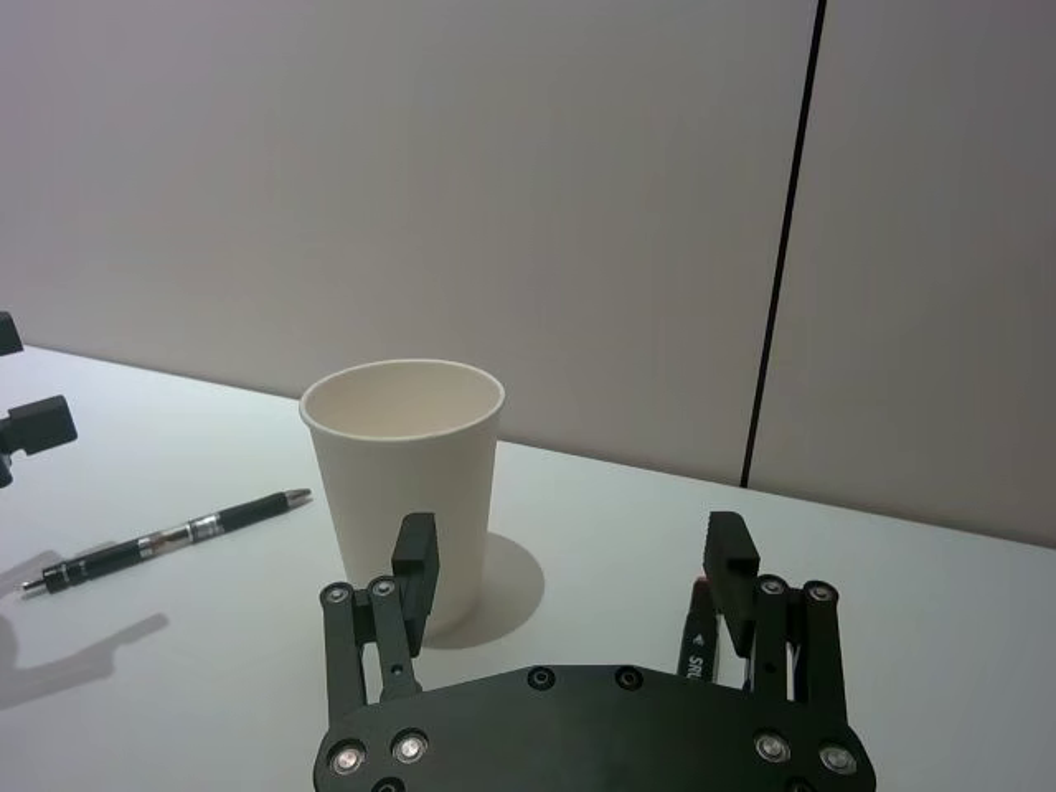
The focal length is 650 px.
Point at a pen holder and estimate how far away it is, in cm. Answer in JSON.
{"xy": [403, 480], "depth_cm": 25.8}
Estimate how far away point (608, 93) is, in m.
0.374
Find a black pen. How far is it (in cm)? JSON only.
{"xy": [165, 542], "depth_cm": 35.8}
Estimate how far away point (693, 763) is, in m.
0.099
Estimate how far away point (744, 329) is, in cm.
39.7
